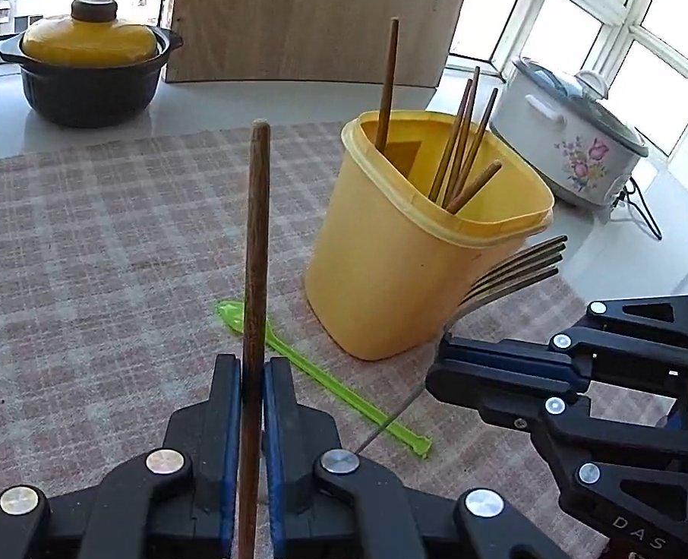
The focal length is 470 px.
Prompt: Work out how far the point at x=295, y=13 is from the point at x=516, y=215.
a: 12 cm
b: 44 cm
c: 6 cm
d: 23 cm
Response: b

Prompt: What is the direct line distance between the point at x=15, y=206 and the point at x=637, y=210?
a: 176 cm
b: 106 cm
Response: b

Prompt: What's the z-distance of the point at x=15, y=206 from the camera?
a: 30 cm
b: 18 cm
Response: a

